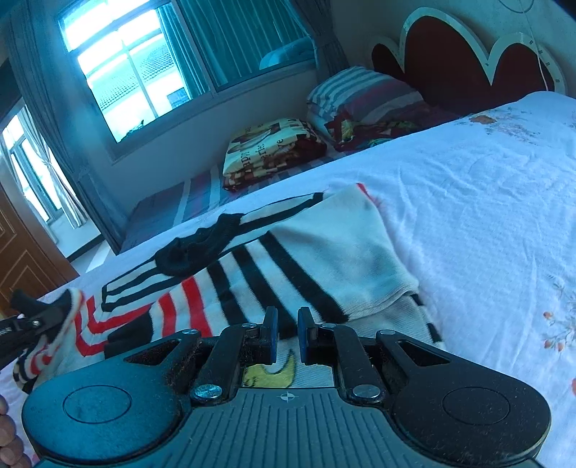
Could you estimate how far the stripy sweater at (x=288, y=266) is from the camera?
=> Around 11.1 in.
Could you estimate how far the bed at (x=486, y=202) is from the camera?
=> Around 10.0 in.
Could you estimate how far the spot at pixel (x=325, y=104) is from the camera?
=> Around 51.9 in.
Could you estimate how far the spot at pixel (x=243, y=237) is from the camera?
=> Around 14.3 in.
Could you estimate how far the spot at pixel (x=460, y=92) is from the camera?
=> Around 37.8 in.
Could you estimate how far the spot at pixel (x=495, y=185) is from the camera?
=> Around 10.6 in.
How far does the spot at pixel (x=297, y=354) lie from the point of view of this shot?
=> Around 7.9 in.
